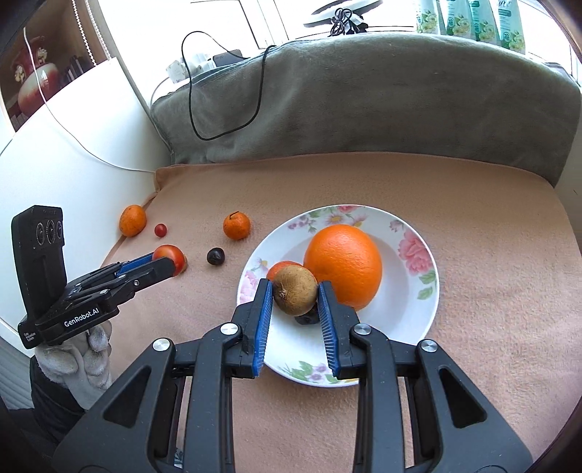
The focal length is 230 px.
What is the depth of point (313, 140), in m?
0.318
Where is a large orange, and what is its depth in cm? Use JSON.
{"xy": [342, 255], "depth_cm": 15.8}
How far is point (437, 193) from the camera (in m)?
0.236
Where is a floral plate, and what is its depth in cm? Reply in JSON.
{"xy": [403, 307], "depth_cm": 16.1}
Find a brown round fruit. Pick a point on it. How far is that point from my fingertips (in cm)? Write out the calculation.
Where the fingertips would meet: at (294, 292), depth ≈ 12.9 cm
Brown round fruit: at (294, 283), depth ≈ 11.5 cm
Forward = object depth - fingertip depth = 11.5 - 12.9 = -1.4 cm
Right of the fingertips ≈ 0.0 cm
Down from the fingertips ≈ -0.9 cm
Total distance = sqrt(forward^2 + right^2 + down^2) = sqrt((-1.4)^2 + 0.0^2 + (-0.9)^2) = 1.7 cm
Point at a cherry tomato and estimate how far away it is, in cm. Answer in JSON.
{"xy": [170, 251], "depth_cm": 18.2}
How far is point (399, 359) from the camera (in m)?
0.064
